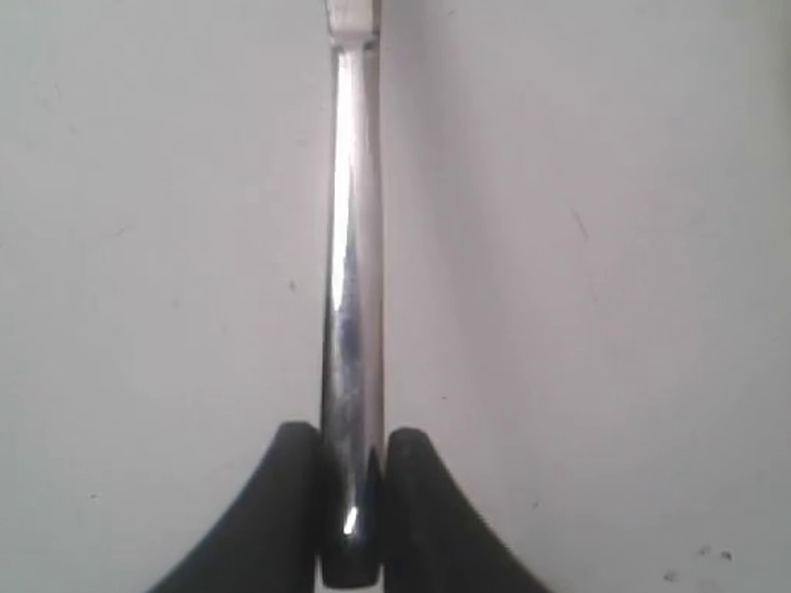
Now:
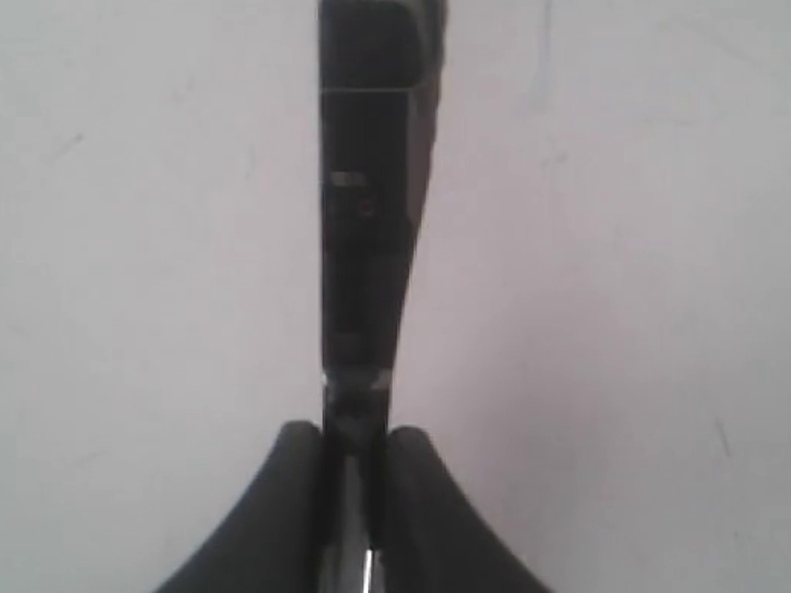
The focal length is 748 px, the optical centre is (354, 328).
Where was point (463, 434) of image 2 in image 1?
[390, 248]
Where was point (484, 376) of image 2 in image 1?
[404, 206]
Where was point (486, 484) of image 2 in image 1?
[406, 286]
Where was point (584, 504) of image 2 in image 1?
[477, 303]
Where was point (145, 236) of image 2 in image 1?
[171, 104]
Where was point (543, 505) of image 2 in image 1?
[448, 303]
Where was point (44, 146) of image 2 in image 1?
[107, 43]
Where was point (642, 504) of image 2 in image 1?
[519, 303]
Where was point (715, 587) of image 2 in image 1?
[575, 368]
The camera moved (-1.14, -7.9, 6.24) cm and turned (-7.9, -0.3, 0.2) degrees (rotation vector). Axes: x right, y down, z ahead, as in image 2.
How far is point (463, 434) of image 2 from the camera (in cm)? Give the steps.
Same point in image 1: (390, 248)
Lens distortion: small
With the camera's turn undone = (390, 248) rotated by (7.9, 0.3, -0.2) degrees = (394, 141)
Disparity in y = 141 - 434 = -293 px
Pixels from centre = 141 - 328 = -187 px
Depth = (focal length * move down - pixels from centre * move ahead) / disparity = (748 * (-7.9) - (-187) * 6.24) / (-293) = (-5909.2 - (-1166.88)) / (-293) = -4742.32 / (-293) = 16.2 cm
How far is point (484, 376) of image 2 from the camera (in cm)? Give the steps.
Same point in image 1: (404, 206)
Lens distortion: small
With the camera's turn undone = (404, 206) rotated by (7.9, 0.3, -0.2) degrees = (409, 97)
Disparity in y = 97 - 376 = -279 px
Pixels from centre = 97 - 328 = -231 px
Depth = (focal length * move down - pixels from centre * move ahead) / disparity = (748 * (-7.9) - (-231) * 6.24) / (-279) = (-5909.2 - (-1441.44)) / (-279) = -4467.76 / (-279) = 16.0 cm
